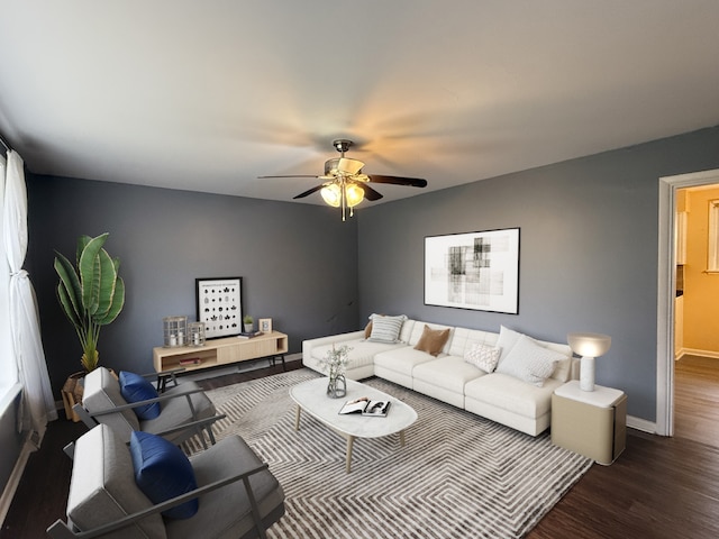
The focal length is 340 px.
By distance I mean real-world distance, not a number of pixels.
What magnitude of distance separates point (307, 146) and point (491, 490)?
3.08 metres

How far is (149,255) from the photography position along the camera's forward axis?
453 cm

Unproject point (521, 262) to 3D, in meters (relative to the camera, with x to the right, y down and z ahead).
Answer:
(1.96, -0.09, 4.09)

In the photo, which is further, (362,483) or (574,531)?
(362,483)

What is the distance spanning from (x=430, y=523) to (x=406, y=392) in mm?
2052

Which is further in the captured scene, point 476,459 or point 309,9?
point 476,459

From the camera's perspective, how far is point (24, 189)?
3051 mm

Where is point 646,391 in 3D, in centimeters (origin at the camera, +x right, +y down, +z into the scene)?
(269, 114, 317)

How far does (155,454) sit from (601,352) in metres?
3.31

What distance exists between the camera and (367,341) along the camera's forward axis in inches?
201

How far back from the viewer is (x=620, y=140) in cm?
307

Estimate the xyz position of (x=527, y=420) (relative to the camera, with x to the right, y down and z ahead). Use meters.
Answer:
(1.49, 1.34, 3.01)

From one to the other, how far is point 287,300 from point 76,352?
9.07 ft

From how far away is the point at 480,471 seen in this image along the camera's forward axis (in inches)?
102

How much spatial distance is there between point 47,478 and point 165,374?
1.12 meters

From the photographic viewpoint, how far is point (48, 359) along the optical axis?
3.92 m

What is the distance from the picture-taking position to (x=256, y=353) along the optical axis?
4.88 m

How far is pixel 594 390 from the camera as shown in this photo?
9.75ft

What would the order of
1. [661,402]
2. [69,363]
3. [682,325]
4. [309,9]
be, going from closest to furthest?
[309,9] → [661,402] → [69,363] → [682,325]

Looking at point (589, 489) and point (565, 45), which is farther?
point (589, 489)

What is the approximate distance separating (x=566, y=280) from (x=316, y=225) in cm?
391

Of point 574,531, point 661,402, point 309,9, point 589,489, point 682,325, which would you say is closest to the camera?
point 309,9

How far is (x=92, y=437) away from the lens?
5.64ft
